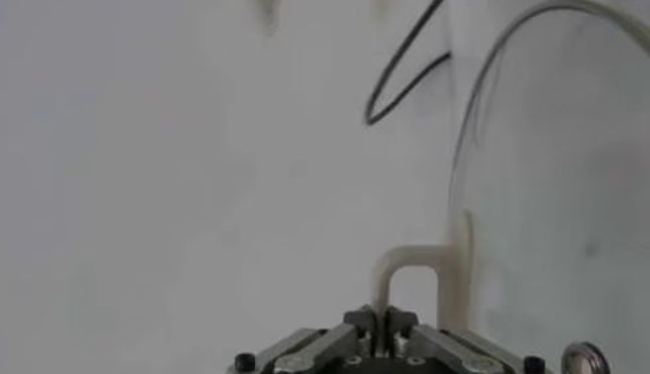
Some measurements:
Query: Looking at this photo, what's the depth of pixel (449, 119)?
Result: Approximately 53.1cm.
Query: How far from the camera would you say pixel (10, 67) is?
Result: Approximately 54.9cm.
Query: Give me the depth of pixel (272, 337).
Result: Approximately 51.8cm.
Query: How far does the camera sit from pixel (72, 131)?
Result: Approximately 54.1cm.
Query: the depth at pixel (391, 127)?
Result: Approximately 53.4cm.
